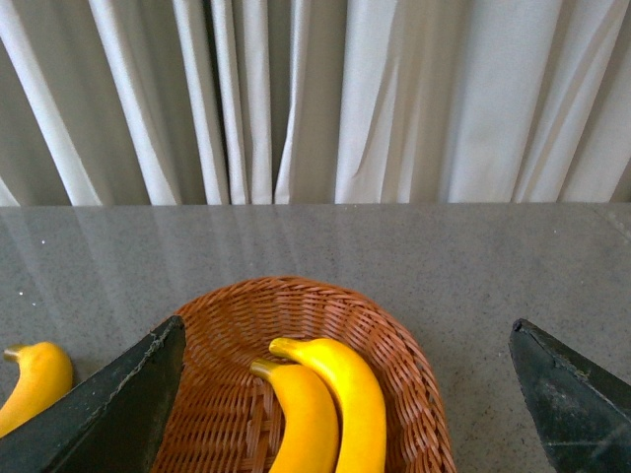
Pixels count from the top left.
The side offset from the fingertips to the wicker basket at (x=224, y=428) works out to 0.08 m to the left.
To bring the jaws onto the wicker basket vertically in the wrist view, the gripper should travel 0.22 m down.
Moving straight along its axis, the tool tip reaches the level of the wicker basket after 0.12 m.
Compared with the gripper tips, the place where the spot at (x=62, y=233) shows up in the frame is higher.
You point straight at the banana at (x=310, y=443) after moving 0.01 m to the left and 0.17 m down.
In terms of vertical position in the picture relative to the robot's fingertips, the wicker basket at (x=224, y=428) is further down.
